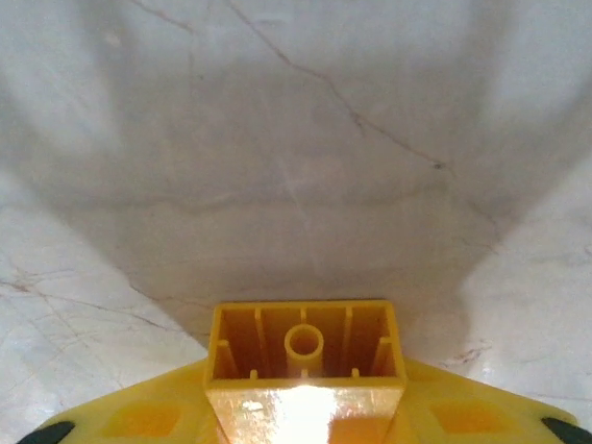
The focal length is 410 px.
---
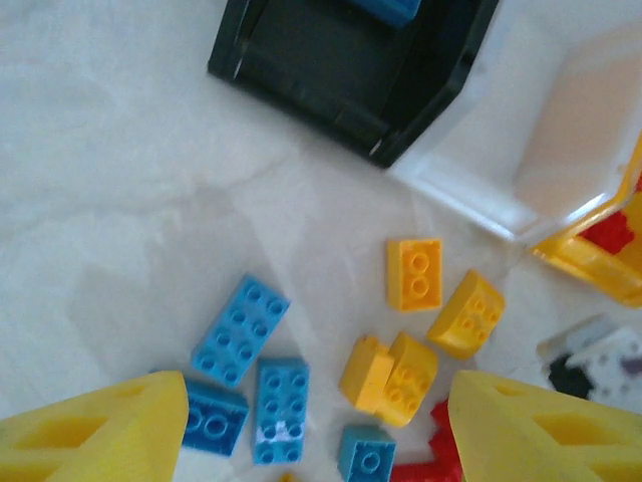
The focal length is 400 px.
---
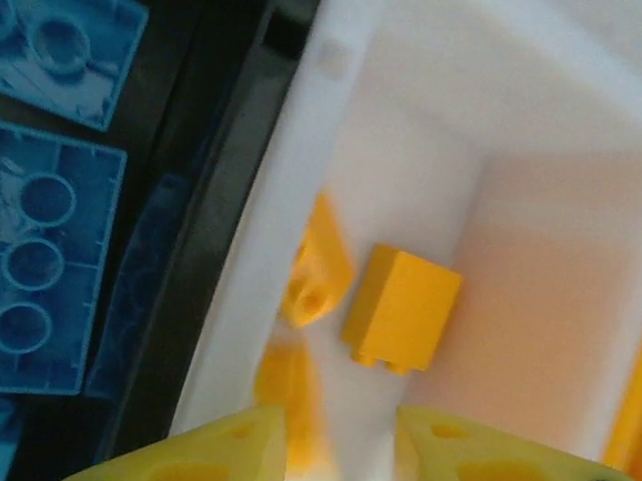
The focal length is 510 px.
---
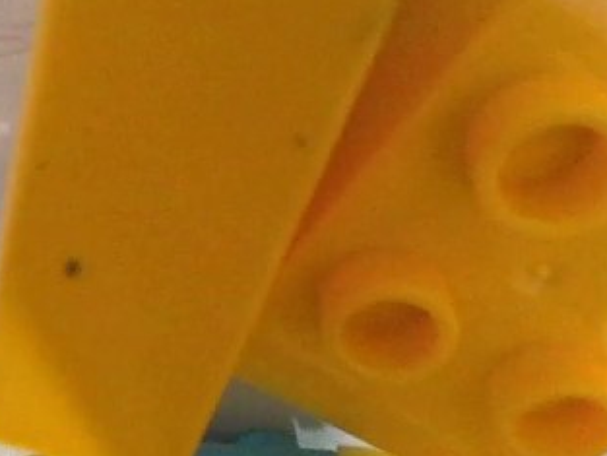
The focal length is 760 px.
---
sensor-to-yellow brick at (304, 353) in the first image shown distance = 7.4 centimeters
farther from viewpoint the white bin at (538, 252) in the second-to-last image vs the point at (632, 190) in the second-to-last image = The white bin at (538, 252) in the second-to-last image
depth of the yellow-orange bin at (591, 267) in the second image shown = 28.6 centimeters
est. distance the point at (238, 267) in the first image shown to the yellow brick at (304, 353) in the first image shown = 2.1 centimeters
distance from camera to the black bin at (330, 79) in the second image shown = 25.9 centimeters
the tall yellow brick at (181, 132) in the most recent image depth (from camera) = 3.7 centimeters
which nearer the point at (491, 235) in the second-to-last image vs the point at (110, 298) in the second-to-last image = The point at (110, 298) in the second-to-last image
